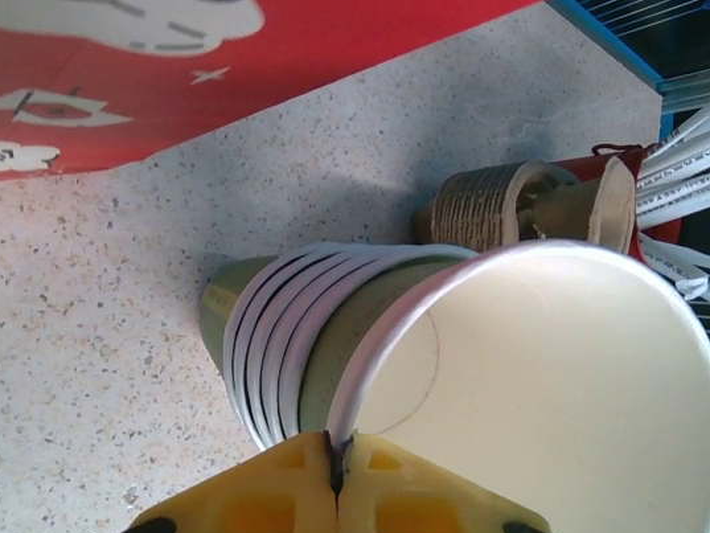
Query: How far does the spot at [200, 19] lie from the point of view of this shot? No need to be exact.
Result: approx. 8 cm
Query: The spot at [298, 114] and the spot at [132, 253]: which of them is farther from the lens?
Result: the spot at [298, 114]
Query: Am I right that the spot at [641, 138] is closer to the camera than the spot at [213, 191], or not? Reply YES or NO.
Result: NO
Query: The spot at [213, 191] from the spot at [641, 138], distance? No need to be exact.
Result: approx. 60 cm
Query: camera distance: the spot at [259, 196] less than the spot at [558, 124]? Reply YES or NO.
Result: YES
